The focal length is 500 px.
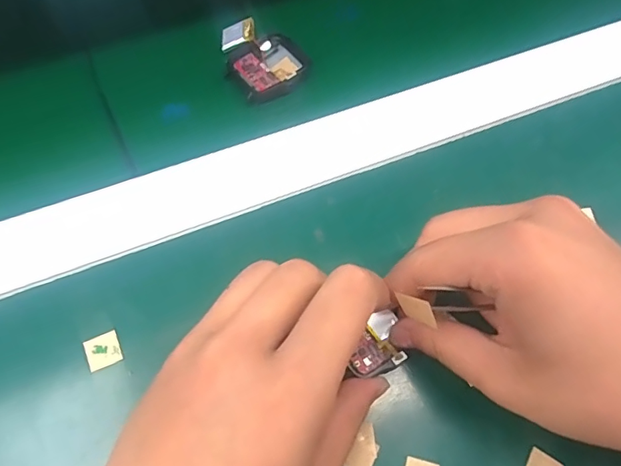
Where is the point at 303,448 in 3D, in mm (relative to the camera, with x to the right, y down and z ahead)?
(-2, 68, 157)

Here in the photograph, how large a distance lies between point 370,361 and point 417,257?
59 millimetres

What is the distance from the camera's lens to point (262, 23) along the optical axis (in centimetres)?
105.2

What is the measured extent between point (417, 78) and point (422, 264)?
0.888 metres

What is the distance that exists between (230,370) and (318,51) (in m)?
1.083

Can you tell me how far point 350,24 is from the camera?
5.102 ft

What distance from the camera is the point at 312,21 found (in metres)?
1.106

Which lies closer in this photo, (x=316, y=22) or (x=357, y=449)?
(x=357, y=449)

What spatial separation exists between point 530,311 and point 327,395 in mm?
73

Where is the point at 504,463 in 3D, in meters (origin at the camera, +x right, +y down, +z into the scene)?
(0.088, 0.104, 0.225)

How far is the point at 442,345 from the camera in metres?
0.208

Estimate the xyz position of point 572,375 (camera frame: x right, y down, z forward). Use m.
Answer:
(0.087, 0.048, 0.166)

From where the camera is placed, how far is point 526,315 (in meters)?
0.168

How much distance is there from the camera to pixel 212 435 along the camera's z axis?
0.155 m

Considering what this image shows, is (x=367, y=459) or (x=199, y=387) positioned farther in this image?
(x=367, y=459)

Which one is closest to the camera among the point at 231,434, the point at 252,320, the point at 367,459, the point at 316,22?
the point at 231,434

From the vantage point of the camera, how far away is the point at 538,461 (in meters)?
0.225

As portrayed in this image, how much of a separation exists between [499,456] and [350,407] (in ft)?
0.251

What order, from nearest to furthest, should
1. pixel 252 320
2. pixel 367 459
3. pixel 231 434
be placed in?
pixel 231 434
pixel 252 320
pixel 367 459

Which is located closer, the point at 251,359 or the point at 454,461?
the point at 251,359

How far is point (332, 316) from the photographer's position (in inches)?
6.48

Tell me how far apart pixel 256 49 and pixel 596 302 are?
0.234 meters

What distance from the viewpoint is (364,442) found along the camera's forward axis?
22.5cm
